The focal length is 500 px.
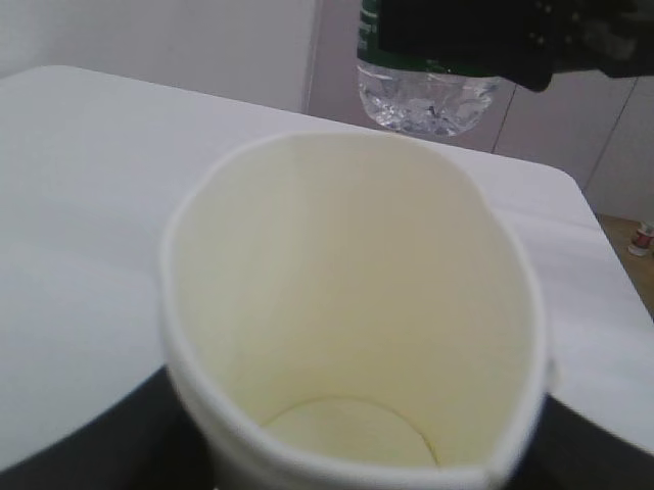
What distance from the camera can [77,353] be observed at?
0.23m

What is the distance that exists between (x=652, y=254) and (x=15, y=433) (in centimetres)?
201.7

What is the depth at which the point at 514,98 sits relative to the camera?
1838mm

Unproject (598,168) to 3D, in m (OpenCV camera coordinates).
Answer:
(1.008, -0.220, 1.885)

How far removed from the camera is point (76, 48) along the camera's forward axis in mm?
609

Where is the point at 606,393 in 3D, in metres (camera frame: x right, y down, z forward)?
(0.145, 0.086, 0.263)

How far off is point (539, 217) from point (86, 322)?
1.145 feet

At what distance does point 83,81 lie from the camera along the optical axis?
53.9 centimetres

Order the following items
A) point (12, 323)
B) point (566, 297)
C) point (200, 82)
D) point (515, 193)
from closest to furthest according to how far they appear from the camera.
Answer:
point (12, 323), point (566, 297), point (515, 193), point (200, 82)

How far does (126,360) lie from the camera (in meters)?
0.23

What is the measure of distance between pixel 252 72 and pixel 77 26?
643mm

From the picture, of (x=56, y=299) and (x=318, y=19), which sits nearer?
(x=56, y=299)

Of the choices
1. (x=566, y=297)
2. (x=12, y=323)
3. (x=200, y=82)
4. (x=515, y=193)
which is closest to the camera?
(x=12, y=323)

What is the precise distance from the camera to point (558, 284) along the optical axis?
344mm

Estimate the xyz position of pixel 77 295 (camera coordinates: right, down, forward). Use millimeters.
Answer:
(-130, 35, 264)

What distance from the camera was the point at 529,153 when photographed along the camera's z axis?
6.282 feet

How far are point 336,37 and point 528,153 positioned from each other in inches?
33.21

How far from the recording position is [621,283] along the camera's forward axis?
1.175 ft

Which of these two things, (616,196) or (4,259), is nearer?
(4,259)

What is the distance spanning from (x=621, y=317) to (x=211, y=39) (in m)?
0.87

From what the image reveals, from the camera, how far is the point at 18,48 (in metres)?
0.53

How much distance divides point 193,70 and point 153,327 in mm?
771

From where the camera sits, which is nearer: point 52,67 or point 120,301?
point 120,301
